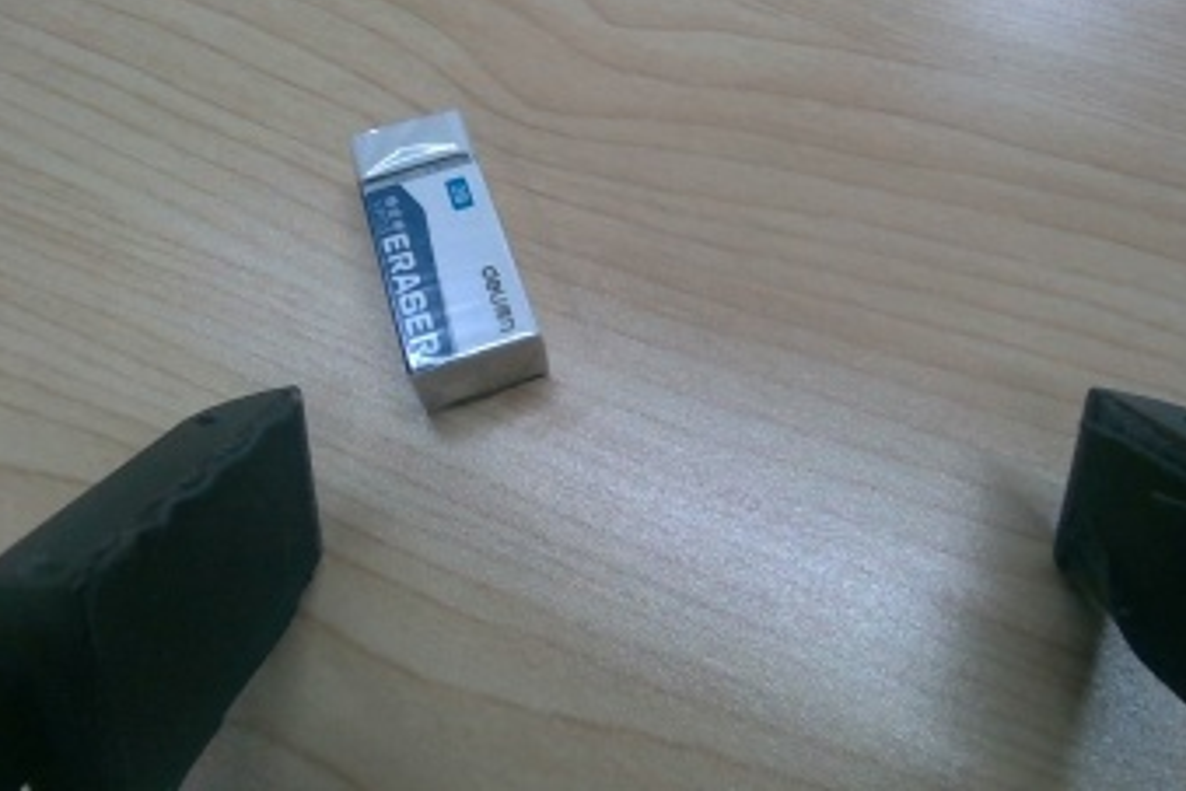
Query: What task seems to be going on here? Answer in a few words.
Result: Probably picking up the eraser.
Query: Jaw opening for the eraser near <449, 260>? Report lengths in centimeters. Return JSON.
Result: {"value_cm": 1.7}
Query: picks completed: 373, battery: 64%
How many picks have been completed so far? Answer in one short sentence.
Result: So far, 373 picks have been completed.
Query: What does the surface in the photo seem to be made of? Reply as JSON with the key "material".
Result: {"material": "wood or wood-look laminate"}
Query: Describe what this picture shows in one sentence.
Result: A small wrapped eraser with a blue and white label lies on a light wood-grain surface, with two dark gripper fingers reaching in from the left and right.
